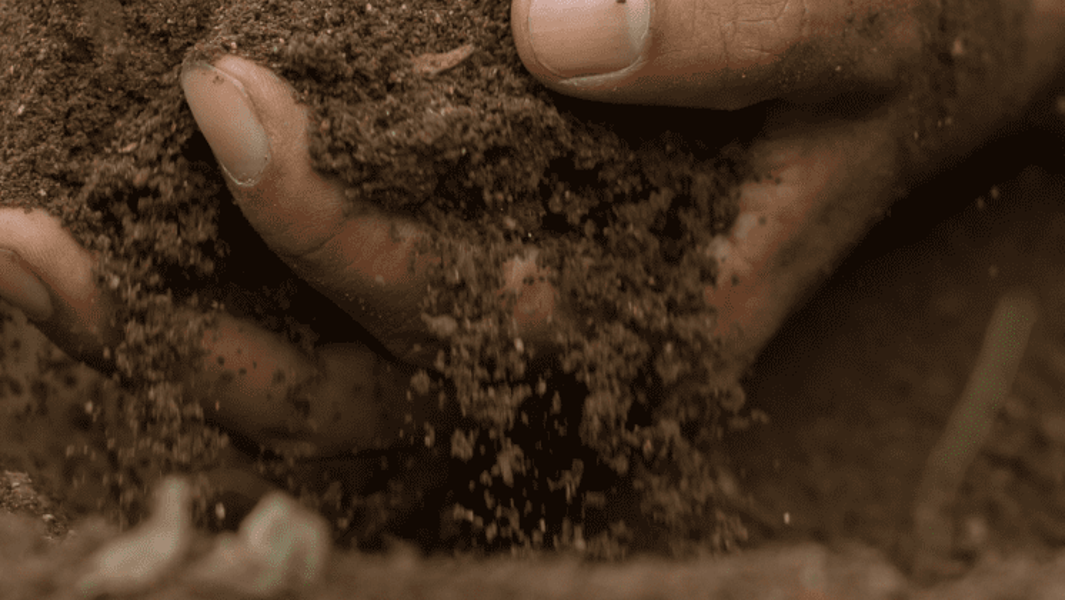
Q: Quick check: width of the small stone seen at [266, 555]? Answer in inches. Just the number.
A: 0.5
Q: So how long's the small stone seen at [266, 555]? Answer in inches. Just the number.
A: 0.8
Q: What's the camera's distance to the small stone seen at [266, 555]? Answer in inches. Just the number.
A: 13.0
